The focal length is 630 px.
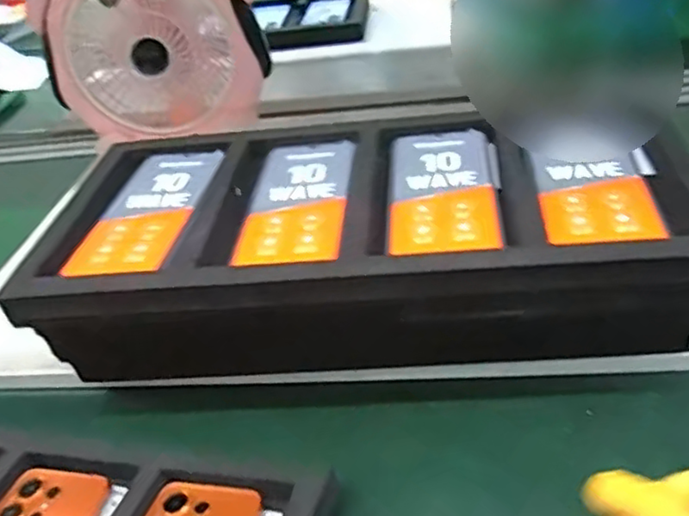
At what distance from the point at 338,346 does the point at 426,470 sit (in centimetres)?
11.2

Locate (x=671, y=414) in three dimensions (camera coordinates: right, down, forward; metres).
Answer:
(0.233, 0.111, 0.440)

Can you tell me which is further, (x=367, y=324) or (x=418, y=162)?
(x=418, y=162)

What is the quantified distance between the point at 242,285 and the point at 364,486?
0.530 feet

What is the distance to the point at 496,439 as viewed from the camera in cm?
43.9

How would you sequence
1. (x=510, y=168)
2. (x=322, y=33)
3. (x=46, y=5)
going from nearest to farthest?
(x=510, y=168) < (x=46, y=5) < (x=322, y=33)

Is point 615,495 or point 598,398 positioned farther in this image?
point 598,398

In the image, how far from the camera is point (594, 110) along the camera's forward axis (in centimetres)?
144.3

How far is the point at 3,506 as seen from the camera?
45.3 cm

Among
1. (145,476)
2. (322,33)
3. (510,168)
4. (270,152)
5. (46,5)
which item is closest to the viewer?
(145,476)

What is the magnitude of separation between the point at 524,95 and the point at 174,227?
1160 mm

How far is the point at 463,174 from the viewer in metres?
0.492

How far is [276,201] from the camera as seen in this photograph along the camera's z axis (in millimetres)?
500

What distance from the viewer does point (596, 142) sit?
1.431 metres

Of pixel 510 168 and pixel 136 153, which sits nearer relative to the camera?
pixel 510 168

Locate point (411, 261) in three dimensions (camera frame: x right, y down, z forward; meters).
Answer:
(0.043, 0.002, 0.403)

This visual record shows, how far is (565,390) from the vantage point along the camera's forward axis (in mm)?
474

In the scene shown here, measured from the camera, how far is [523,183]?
18.60 inches

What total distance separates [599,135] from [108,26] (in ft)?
3.622

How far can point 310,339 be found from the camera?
47.3cm

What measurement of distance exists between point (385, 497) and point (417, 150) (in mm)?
272

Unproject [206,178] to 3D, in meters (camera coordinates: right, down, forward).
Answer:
(-0.117, -0.068, 0.547)

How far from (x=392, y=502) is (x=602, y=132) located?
1.253 m
